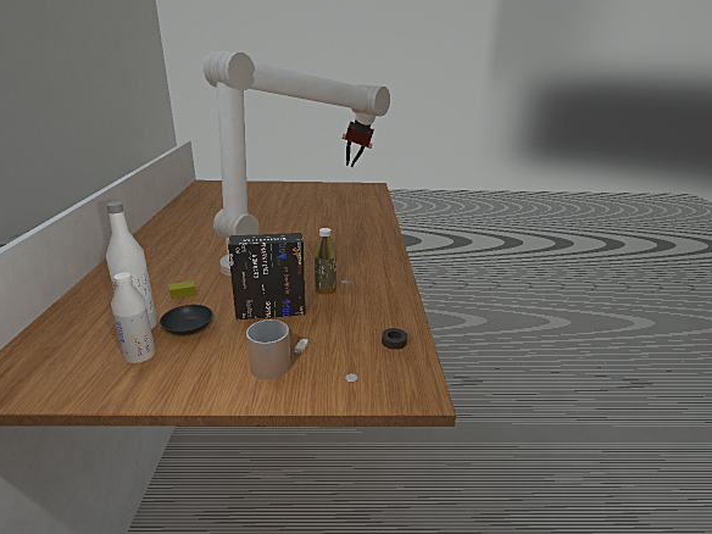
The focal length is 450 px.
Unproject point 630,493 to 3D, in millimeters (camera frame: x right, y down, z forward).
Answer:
(1068, 879, 1769)

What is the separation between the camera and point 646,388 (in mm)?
2325

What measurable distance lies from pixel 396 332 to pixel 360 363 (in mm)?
130

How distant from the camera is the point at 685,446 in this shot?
1.983m

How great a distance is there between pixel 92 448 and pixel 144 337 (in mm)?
664

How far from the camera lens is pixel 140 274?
100.9cm

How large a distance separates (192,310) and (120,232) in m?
0.253

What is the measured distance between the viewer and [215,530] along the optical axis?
1.596 metres

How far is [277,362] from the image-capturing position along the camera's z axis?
2.973 ft

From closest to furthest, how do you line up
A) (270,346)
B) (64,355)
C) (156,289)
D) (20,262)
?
(270,346)
(64,355)
(20,262)
(156,289)

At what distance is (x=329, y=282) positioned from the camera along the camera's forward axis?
1223 mm

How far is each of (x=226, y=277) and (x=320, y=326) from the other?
381 millimetres

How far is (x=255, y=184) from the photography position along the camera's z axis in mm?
2201

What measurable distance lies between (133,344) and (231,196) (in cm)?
47.7

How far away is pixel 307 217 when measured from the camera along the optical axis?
1792 mm

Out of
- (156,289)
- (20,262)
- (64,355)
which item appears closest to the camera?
(64,355)

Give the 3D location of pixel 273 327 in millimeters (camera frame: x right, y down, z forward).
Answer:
(-174, 127, 959)

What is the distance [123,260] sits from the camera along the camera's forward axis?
973 millimetres

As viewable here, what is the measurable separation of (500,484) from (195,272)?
1.413 m

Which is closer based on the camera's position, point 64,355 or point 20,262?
point 64,355

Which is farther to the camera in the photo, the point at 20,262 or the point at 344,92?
the point at 344,92

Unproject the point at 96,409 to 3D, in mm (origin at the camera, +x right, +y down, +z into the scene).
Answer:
(-475, 260, 833)
